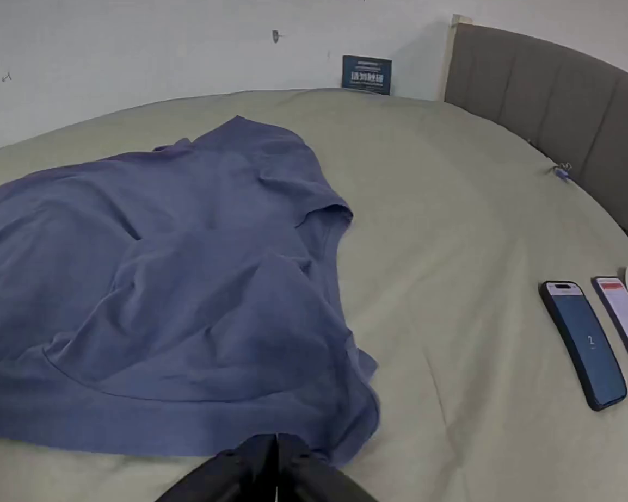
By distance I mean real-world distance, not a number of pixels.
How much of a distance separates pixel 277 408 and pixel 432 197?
322 mm

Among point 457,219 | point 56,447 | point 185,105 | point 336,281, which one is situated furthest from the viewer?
point 185,105

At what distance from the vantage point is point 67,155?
0.511 metres

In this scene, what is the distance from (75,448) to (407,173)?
484mm

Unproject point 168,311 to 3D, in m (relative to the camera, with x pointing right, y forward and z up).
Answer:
(-0.113, 0.218, -0.045)

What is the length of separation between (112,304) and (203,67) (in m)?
0.937

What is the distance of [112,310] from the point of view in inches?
7.99

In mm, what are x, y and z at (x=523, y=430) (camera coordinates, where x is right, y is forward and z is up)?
(160, 169, -122)

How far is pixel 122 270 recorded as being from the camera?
0.244 metres

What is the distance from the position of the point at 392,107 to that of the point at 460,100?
1.024 feet

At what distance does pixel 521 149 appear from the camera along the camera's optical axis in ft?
1.833

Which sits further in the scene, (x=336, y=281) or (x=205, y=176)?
(x=205, y=176)

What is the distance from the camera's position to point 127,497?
121 mm

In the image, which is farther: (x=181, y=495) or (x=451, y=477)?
(x=451, y=477)

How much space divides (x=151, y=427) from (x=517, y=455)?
255 millimetres

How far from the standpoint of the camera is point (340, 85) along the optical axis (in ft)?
3.243

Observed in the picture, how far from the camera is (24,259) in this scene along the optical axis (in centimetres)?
23.9

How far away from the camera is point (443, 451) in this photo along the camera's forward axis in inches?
6.32

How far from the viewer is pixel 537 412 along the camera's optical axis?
0.179 meters

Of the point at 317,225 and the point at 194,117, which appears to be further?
the point at 194,117

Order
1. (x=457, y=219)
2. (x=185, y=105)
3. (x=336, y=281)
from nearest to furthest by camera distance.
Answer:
(x=336, y=281), (x=457, y=219), (x=185, y=105)

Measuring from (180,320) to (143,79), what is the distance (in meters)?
0.983

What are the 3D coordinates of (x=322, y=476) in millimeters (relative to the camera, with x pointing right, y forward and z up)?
(4, 68, -60)
